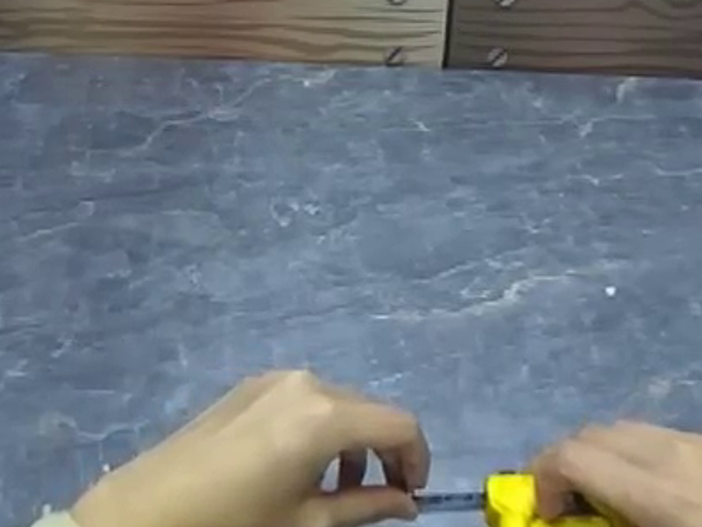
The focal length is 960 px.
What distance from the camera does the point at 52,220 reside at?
2.405 ft

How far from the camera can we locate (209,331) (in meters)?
0.67

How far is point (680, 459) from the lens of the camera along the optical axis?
452 mm

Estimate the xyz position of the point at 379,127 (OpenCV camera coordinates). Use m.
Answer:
(0.024, -0.116, 0.813)

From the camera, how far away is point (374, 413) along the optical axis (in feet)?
1.57

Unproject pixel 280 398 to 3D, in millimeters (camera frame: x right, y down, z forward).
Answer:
(-34, 63, 476)

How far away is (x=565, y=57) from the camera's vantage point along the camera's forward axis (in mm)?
870

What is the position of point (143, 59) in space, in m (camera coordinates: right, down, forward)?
(-0.195, -0.190, 0.877)

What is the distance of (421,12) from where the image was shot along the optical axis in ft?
2.75

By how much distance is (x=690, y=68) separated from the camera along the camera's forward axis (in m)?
0.87

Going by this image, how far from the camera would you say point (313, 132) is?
2.650 feet

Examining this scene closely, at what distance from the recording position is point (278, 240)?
0.72m
